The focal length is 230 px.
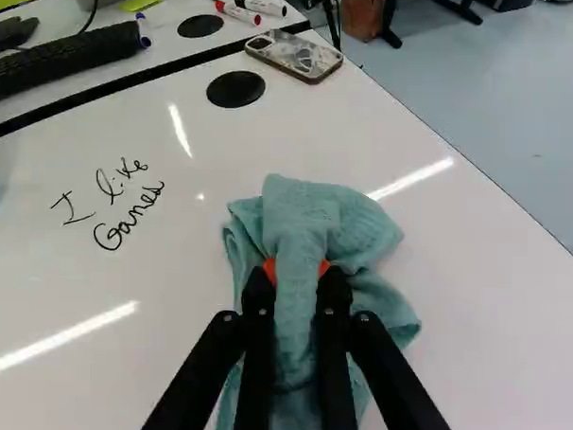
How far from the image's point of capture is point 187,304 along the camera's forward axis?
7.87 inches

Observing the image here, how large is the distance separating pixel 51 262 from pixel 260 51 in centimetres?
39.9

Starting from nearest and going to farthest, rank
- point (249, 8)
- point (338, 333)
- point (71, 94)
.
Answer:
point (338, 333) → point (71, 94) → point (249, 8)

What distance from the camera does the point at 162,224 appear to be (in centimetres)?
24.3

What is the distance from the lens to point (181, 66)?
40.2 centimetres

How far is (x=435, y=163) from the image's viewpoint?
257 millimetres

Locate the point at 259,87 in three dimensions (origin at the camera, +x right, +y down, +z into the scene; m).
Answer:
(-0.040, -0.190, 0.345)

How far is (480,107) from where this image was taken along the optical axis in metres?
1.421

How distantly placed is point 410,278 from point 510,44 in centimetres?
272.8

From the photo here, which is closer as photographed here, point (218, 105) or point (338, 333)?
point (338, 333)

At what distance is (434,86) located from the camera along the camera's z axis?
1.546 metres

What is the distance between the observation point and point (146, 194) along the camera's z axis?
264 millimetres

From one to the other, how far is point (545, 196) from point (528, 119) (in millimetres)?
595

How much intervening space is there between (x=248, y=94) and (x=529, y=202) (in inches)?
58.58

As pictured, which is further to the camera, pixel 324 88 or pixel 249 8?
pixel 249 8

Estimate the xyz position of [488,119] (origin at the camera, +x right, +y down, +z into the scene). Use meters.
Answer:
(1.263, -0.595, 1.366)

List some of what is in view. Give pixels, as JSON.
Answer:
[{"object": "green towel", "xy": [303, 223]}]

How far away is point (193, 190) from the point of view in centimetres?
26.2
